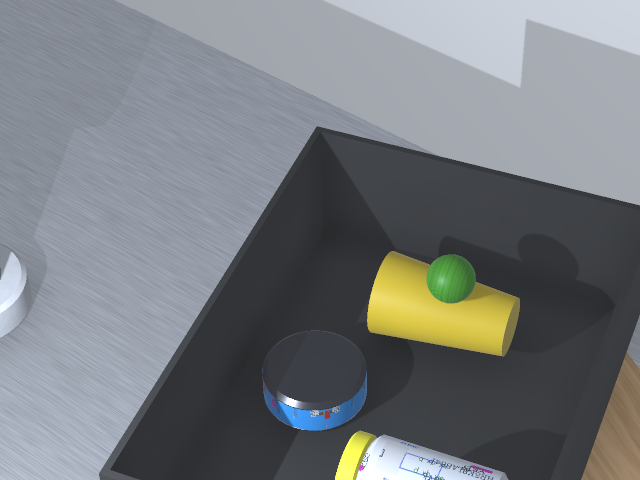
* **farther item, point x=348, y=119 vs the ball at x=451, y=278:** point x=348, y=119
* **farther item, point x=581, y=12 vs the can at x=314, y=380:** point x=581, y=12
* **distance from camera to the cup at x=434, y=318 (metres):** 1.27
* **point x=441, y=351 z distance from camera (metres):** 1.31
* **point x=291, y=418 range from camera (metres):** 1.24
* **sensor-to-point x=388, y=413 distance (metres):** 1.26
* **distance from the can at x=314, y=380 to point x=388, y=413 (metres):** 0.07
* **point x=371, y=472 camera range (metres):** 1.10
